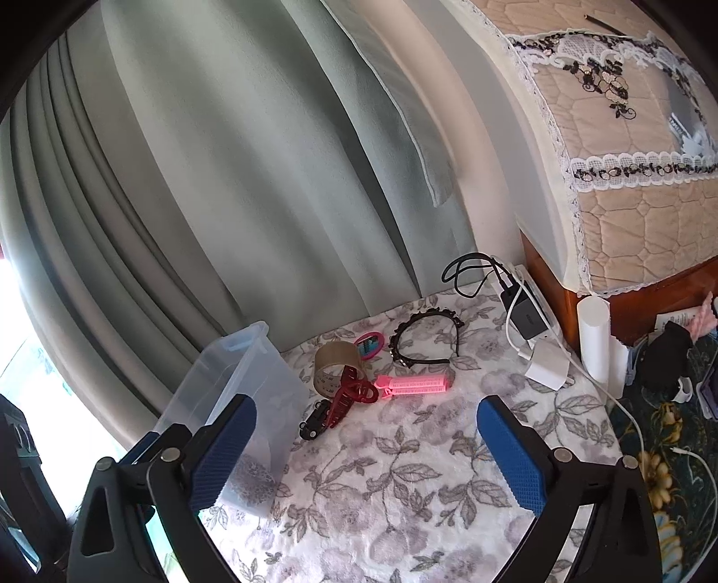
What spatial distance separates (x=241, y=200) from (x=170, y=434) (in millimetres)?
409

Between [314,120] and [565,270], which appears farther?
[314,120]

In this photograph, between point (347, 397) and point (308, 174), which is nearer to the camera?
point (308, 174)

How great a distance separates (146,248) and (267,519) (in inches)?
23.25

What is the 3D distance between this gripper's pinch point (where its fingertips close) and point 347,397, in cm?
30.5

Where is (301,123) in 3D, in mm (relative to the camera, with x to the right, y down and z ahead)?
(-89, -276, 320)

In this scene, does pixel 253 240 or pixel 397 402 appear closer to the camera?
pixel 397 402

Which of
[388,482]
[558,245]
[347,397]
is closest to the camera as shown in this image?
[558,245]

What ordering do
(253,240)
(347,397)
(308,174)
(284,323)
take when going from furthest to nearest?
(284,323) > (253,240) > (347,397) > (308,174)

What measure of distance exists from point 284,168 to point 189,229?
0.26 metres

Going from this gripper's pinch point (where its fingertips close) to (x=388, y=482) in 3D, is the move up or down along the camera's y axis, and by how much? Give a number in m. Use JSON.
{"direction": "down", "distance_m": 0.167}

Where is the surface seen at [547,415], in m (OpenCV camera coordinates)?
(0.212, 0.114, 0.251)

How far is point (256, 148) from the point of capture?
0.36m

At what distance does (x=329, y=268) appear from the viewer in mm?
527

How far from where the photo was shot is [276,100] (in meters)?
0.29

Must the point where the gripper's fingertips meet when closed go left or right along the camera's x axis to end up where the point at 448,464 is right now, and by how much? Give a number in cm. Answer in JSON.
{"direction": "right", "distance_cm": 9.7}

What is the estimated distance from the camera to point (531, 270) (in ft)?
1.36

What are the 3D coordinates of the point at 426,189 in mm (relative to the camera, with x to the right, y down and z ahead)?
(99, -198, 394)

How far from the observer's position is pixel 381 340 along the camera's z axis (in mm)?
518

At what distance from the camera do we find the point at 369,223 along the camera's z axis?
0.42 m

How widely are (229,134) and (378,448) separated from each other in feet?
1.76

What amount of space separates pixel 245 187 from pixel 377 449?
1.523 ft

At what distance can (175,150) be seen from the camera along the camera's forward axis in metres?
0.34

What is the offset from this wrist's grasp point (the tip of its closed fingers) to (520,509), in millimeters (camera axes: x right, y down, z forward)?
(154, 155, 60)

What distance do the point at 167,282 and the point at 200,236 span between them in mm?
168

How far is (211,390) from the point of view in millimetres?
483

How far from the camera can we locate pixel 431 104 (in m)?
0.33
